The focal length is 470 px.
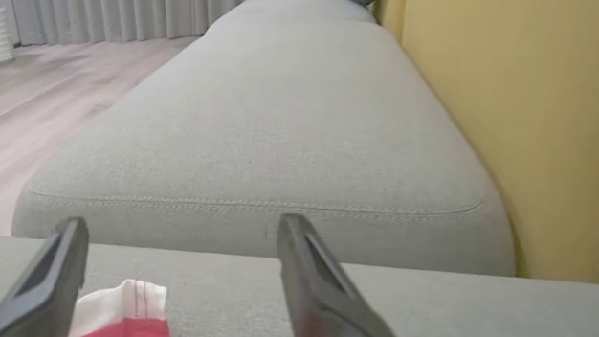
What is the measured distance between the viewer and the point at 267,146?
1.820 ft

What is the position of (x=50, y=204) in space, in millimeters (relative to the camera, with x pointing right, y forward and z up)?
(-283, 493, -40)

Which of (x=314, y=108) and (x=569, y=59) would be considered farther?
(x=314, y=108)

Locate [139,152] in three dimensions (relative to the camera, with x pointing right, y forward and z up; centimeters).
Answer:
(-19.1, 54.8, 2.0)

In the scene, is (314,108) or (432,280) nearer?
(432,280)

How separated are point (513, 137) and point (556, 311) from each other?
0.986 feet

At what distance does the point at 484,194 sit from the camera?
0.53 metres

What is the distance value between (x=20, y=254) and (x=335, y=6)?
158.5 cm

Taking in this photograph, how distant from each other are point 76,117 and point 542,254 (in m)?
1.80

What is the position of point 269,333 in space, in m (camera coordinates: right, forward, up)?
(-0.016, 0.255, -0.089)

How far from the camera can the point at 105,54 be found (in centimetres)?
313.3

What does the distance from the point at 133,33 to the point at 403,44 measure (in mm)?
2921

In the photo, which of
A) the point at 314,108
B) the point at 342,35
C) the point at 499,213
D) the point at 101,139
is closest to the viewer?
the point at 499,213

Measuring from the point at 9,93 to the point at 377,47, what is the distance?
205.3 centimetres

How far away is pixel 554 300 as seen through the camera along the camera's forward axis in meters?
0.31

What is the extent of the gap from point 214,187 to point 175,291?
221mm

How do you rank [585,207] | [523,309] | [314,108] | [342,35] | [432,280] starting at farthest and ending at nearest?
[342,35], [314,108], [585,207], [432,280], [523,309]

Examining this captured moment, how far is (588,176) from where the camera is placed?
17.54 inches

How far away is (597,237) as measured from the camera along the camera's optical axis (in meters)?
0.45

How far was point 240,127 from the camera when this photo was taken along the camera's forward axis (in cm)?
59.3

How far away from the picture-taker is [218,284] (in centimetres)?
29.8

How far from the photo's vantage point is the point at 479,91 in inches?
26.84

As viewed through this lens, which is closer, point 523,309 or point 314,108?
point 523,309
